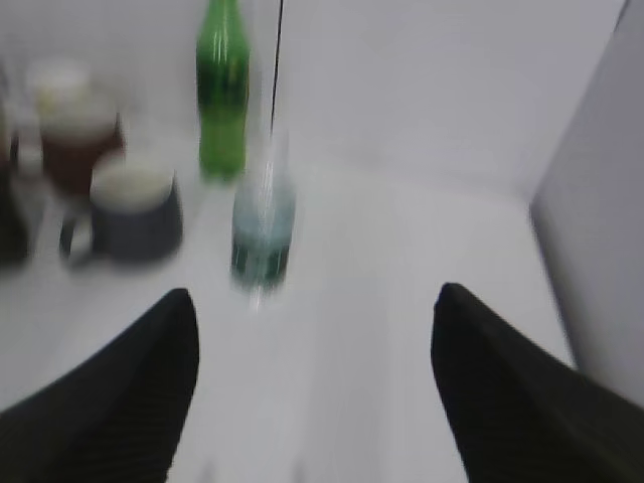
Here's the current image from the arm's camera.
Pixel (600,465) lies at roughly 6cm from the camera.
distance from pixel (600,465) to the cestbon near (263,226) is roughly 38cm
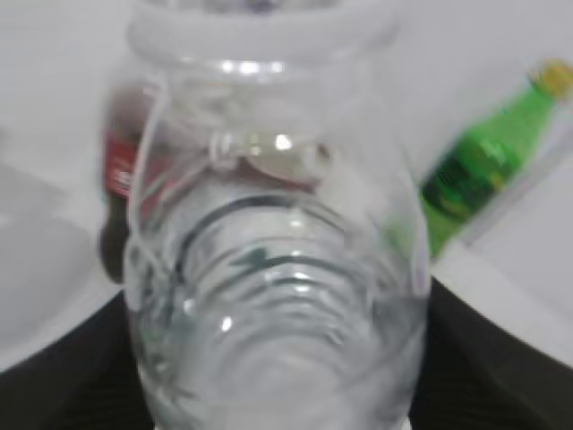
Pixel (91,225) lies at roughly 38cm from the camera.
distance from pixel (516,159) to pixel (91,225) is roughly 35cm
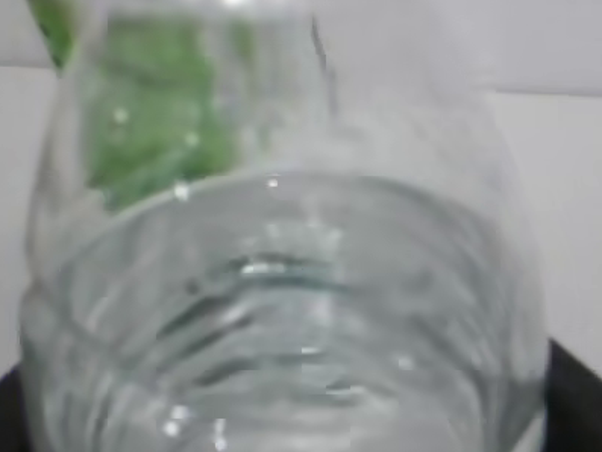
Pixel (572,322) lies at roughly 19cm from the camera.
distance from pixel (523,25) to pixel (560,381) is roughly 21cm
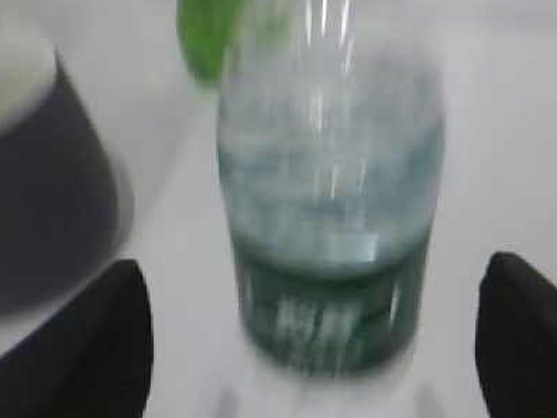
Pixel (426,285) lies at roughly 25cm from the camera.
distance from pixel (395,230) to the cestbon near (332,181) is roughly 2cm
